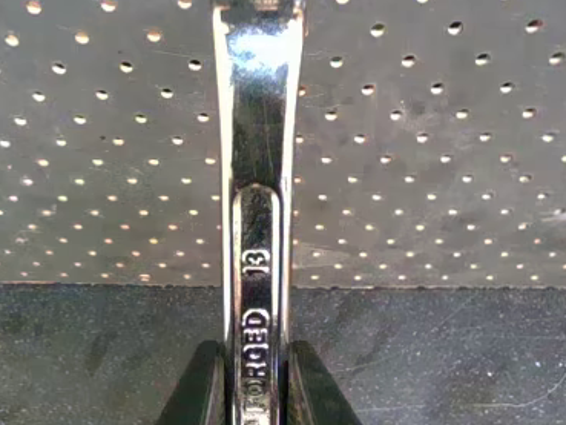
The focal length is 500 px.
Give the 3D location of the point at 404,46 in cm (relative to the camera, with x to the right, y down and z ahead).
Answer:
(4.2, -5.8, 17.5)

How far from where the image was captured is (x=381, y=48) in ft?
0.577

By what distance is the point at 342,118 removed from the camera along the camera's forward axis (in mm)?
202

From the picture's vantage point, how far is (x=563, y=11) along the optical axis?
0.544 feet

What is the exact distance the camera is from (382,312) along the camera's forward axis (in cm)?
30.8

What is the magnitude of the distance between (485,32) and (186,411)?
0.521 ft

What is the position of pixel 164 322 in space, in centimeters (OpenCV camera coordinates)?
(-7.2, 6.7, 30.2)

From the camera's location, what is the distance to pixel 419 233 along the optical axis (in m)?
0.269

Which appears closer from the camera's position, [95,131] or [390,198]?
[95,131]

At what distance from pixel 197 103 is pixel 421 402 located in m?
0.203

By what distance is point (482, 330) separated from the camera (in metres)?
0.303

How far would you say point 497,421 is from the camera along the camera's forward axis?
27.8 cm

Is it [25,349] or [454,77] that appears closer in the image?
[454,77]

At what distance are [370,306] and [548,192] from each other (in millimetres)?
118

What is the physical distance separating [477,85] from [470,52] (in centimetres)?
1.6

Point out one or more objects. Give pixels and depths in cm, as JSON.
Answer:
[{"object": "wrench", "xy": [256, 220], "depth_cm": 8.1}]

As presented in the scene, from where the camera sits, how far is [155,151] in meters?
0.215

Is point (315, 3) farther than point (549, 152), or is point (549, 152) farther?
point (549, 152)
